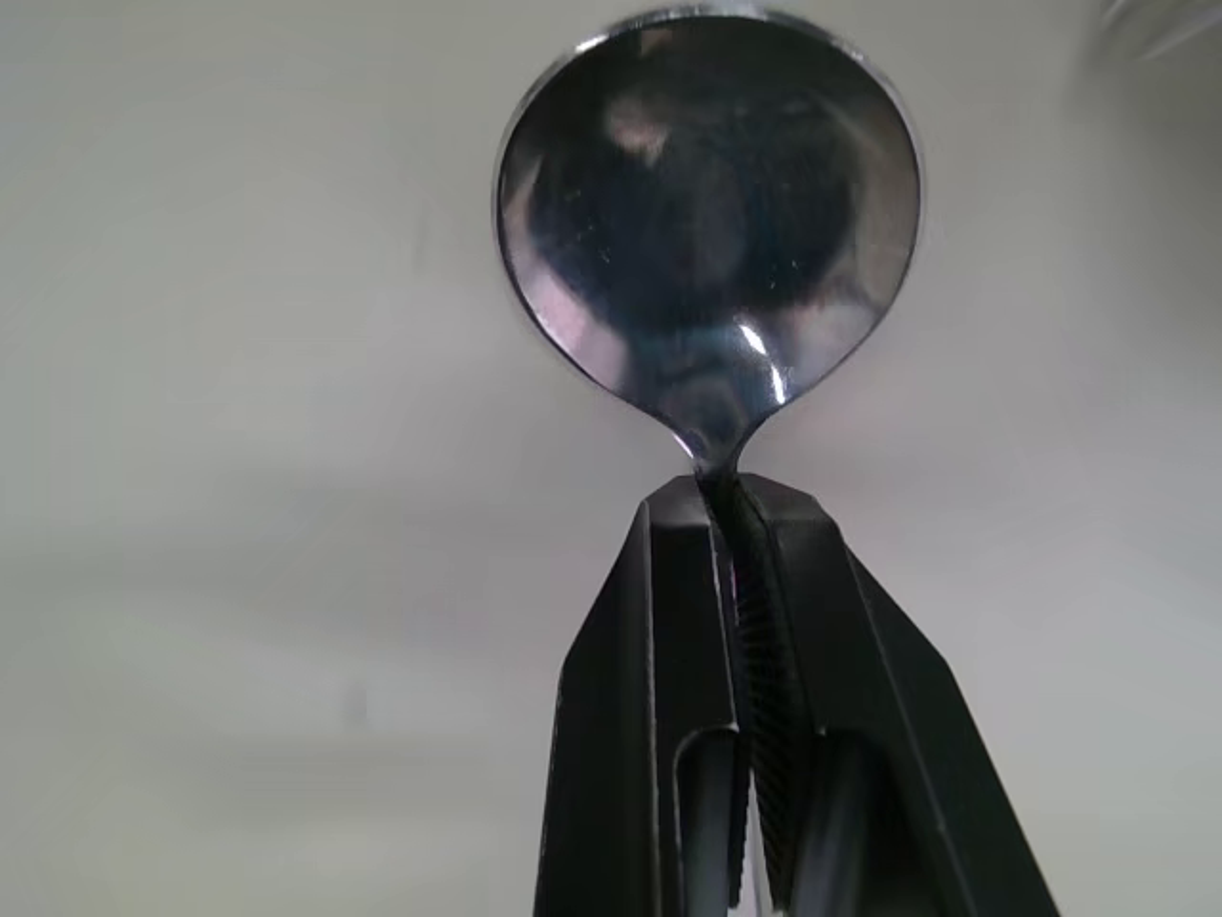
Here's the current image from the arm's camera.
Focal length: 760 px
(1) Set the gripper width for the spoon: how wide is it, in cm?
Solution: 4.5
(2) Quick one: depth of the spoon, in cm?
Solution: 8.7
